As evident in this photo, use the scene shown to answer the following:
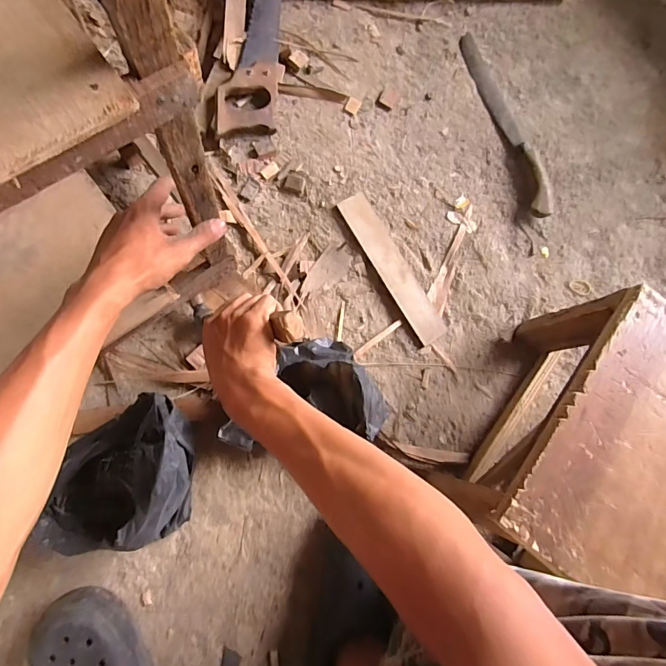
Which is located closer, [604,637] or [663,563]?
[604,637]

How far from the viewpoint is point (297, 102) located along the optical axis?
69.0cm

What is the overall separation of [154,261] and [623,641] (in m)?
0.43

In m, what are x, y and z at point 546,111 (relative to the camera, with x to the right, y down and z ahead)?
(0.376, -0.395, 0.781)

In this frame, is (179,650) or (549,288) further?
(549,288)

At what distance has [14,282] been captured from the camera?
472mm

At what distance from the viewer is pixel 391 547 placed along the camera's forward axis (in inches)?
10.21

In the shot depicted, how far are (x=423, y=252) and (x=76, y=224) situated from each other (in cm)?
51.3

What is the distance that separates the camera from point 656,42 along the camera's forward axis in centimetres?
85.4

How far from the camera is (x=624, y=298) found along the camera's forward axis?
1.685 ft

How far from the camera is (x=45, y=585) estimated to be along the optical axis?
19.48 inches

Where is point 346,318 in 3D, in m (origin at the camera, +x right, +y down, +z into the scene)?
(0.020, -0.023, 0.664)

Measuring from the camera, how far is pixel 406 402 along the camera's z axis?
0.65 meters

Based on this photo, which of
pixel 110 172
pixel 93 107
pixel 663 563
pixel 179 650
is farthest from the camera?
pixel 110 172

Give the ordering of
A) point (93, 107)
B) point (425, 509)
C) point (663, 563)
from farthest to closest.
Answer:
point (663, 563) > point (425, 509) > point (93, 107)

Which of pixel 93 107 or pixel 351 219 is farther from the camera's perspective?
pixel 351 219

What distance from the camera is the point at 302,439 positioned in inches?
12.88

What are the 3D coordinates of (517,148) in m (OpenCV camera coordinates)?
(0.316, -0.320, 0.755)

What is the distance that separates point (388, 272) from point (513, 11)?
1.884 ft

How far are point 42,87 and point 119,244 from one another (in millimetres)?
147

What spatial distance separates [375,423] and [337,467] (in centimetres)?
25.5

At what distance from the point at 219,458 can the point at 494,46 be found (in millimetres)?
855

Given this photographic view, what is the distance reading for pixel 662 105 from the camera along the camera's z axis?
2.780 feet
